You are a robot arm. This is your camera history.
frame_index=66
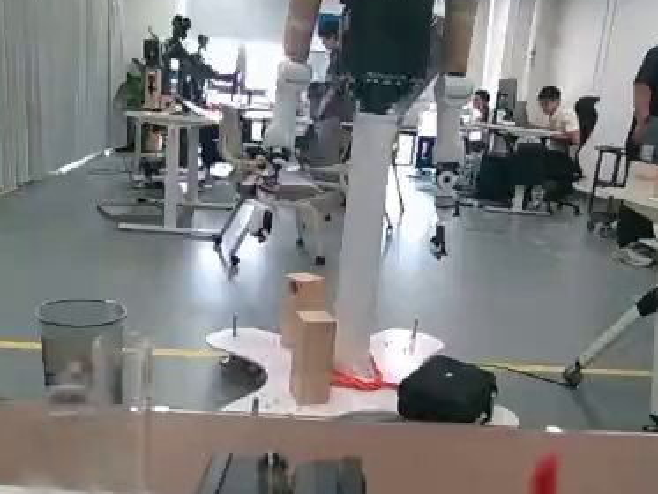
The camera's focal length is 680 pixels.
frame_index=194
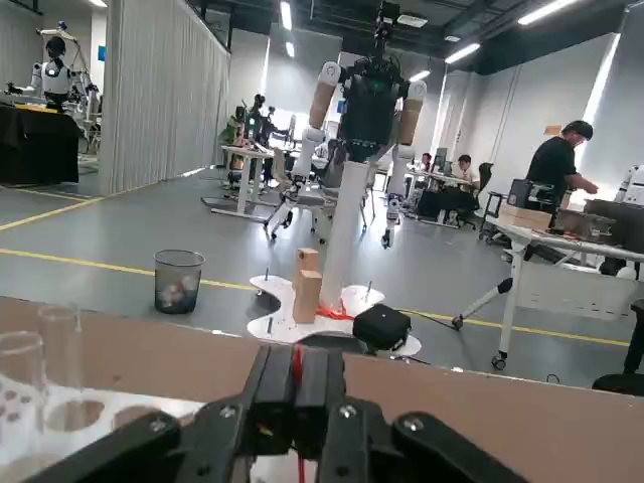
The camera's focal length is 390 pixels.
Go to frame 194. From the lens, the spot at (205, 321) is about 1.98 m away.
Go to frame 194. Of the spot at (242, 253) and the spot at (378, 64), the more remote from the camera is the spot at (242, 253).
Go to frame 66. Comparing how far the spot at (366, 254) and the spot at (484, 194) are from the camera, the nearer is the spot at (366, 254).
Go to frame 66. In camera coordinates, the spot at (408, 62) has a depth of 1.86 m.
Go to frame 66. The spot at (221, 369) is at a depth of 2.35 m.
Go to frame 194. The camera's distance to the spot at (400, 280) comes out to 3.25 m.
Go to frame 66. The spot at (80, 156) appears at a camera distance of 7.11 m.
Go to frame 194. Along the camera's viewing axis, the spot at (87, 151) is 5.96 m out.
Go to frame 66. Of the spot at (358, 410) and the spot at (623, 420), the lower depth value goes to the spot at (358, 410).
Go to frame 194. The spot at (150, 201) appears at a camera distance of 4.30 m.
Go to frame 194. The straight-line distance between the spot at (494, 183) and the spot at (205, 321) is 6.04 m.
